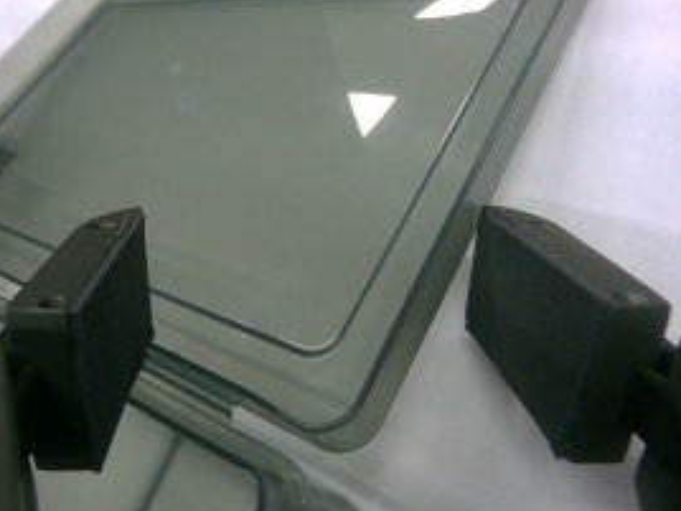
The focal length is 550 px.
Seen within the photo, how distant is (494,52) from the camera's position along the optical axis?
143 mm

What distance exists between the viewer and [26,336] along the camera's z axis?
60mm

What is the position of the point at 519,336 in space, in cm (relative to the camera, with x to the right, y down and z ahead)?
(2.7, 1.2, 8.8)

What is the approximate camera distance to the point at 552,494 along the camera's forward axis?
0.097 metres

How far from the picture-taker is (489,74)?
0.460 ft

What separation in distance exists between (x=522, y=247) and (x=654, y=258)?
0.038m

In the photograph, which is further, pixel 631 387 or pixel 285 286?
pixel 285 286

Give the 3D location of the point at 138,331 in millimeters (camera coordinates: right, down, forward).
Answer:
(-32, 12, 85)

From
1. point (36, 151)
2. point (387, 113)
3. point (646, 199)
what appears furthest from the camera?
point (36, 151)

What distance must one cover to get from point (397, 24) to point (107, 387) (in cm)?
13.1

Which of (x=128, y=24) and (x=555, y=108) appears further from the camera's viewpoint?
(x=128, y=24)

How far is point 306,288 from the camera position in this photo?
0.131 m

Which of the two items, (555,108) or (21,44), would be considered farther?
(21,44)

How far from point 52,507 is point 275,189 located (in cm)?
9.7

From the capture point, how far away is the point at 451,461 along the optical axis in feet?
0.342

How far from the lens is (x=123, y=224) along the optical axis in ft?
0.284

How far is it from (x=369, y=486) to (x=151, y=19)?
19.4 centimetres

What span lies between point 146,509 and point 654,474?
0.327 ft

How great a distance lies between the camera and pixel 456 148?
0.441 ft

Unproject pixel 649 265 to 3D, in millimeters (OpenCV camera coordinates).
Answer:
(56, 2, 108)

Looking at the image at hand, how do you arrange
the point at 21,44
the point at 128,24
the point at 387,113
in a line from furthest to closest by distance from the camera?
1. the point at 21,44
2. the point at 128,24
3. the point at 387,113

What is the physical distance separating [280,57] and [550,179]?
93 mm

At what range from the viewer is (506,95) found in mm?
136
